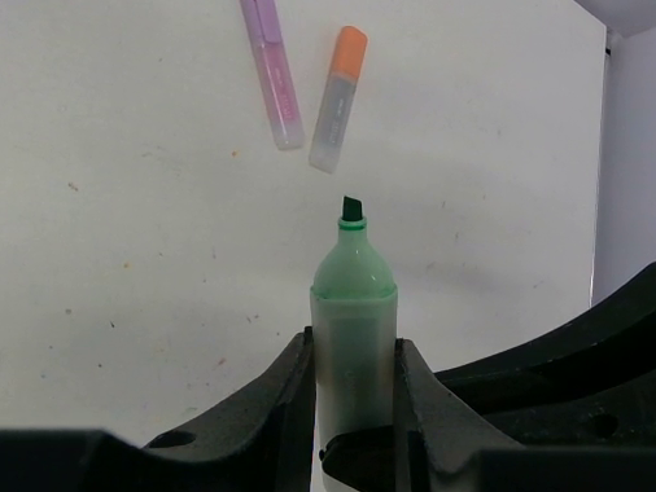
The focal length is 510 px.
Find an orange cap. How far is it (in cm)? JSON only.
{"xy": [350, 45], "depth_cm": 40.7}
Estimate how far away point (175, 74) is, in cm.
33.8
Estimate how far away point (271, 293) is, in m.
0.389
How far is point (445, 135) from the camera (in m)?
0.498
